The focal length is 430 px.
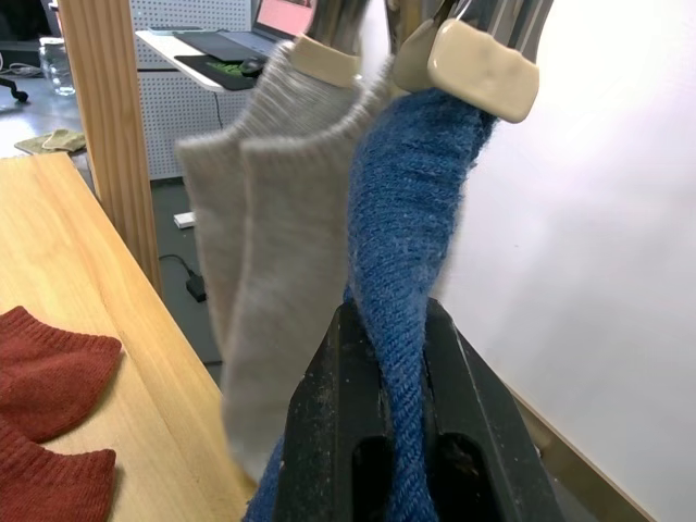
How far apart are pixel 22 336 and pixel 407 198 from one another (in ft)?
0.832

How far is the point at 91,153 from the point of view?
355 mm

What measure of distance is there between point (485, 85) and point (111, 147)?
14.38 inches

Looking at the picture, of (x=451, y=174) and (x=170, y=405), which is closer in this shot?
(x=451, y=174)

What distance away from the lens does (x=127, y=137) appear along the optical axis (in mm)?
363

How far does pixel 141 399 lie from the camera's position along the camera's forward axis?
221mm

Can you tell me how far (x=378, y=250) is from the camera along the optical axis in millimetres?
77

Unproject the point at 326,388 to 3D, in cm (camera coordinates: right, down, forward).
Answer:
(-0.3, 2.0, 6.5)

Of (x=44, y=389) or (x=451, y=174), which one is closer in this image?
(x=451, y=174)

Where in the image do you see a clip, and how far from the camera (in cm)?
(479, 64), 8.1 cm

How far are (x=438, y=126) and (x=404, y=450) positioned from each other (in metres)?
0.060

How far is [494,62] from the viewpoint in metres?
0.082

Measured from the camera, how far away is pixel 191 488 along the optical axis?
190 millimetres

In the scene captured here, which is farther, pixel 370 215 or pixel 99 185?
pixel 99 185

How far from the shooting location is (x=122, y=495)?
7.24 inches

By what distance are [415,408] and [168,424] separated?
0.190 meters

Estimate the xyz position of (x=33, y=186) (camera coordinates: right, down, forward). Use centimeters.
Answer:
(-27.2, -6.3, 36.1)

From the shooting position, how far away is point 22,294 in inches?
10.52
